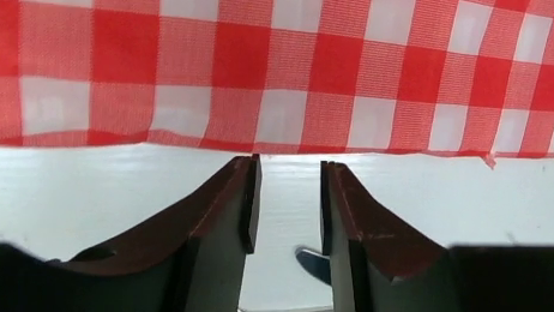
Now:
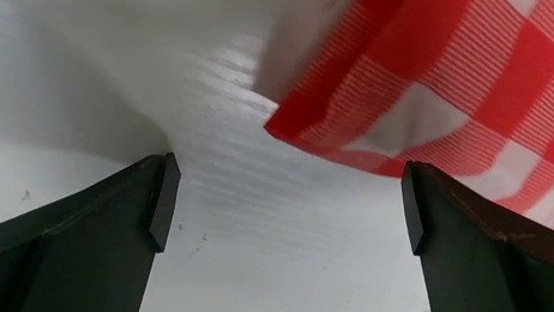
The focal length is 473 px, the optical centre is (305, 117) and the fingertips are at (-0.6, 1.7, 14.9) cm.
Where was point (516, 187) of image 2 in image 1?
[206, 117]
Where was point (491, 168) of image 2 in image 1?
[155, 110]
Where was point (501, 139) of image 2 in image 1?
[144, 87]
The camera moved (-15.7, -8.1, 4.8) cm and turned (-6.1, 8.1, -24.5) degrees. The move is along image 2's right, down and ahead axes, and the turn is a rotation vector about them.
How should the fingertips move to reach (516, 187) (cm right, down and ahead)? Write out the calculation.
In image 1: (206, 117)
Lens distortion: small
With the camera's turn undone = (206, 117) rotated by (6.1, -8.1, 24.5) degrees = (155, 9)
Disparity in x = 155 - 516 = -361 px
Pixels from centre = 155 - 305 = -150 px
Depth = (focal length * move right - pixels from centre * move ahead) / disparity = (473 * (-15.7) - (-150) * 4.8) / (-361) = (-7426.1 - (-720)) / (-361) = -6706.1 / (-361) = 18.6 cm
Right of the camera = (x - centre x) * depth / focal length = (516 - 305) * 18.6 / 473 = 8.3 cm
Down from the camera = (y - centre y) * depth / focal length = (187 - 117) * 18.6 / 473 = 2.8 cm
From the fingertips = (right, down, depth) - fingertips = (8.3, 2.8, 18.6) - (-0.6, 1.7, 14.9) = (8.9, 1.1, 3.7) cm
If I closed now, would that point be between the fingertips? no
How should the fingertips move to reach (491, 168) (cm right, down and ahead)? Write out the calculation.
In image 1: (155, 110)
Lens distortion: small
With the camera's turn undone = (155, 110) rotated by (6.1, -8.1, 24.5) degrees = (106, -22)
Disparity in x = 106 - 491 = -385 px
Pixels from centre = 106 - 305 = -199 px
Depth = (focal length * move right - pixels from centre * move ahead) / disparity = (473 * (-15.7) - (-199) * 4.8) / (-385) = (-7426.1 - (-955.2)) / (-385) = -6470.9 / (-385) = 16.8 cm
Right of the camera = (x - centre x) * depth / focal length = (491 - 305) * 16.8 / 473 = 6.6 cm
Down from the camera = (y - centre y) * depth / focal length = (168 - 117) * 16.8 / 473 = 1.8 cm
From the fingertips = (right, down, depth) - fingertips = (6.6, 1.8, 16.8) - (-0.6, 1.7, 14.9) = (7.2, 0.1, 1.9) cm
If I closed now, would that point be between the fingertips? no
